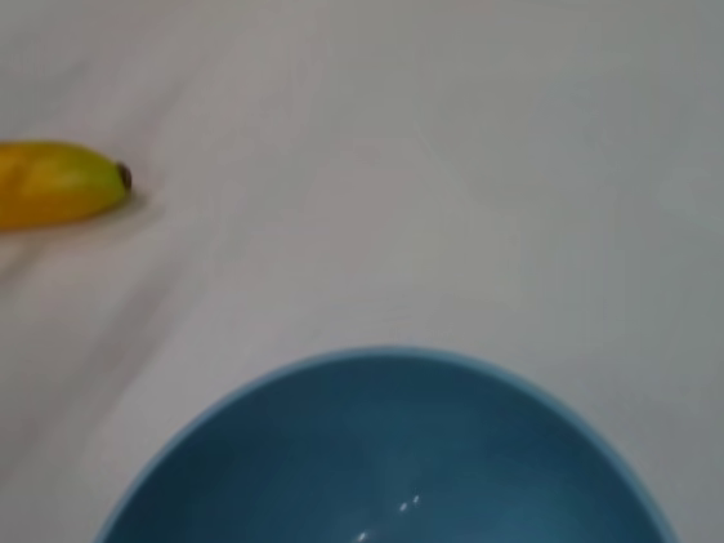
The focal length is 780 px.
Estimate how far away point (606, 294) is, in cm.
29.1
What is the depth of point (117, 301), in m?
0.34
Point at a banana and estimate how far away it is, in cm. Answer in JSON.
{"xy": [53, 181], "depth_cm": 34.8}
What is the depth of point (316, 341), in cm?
30.8
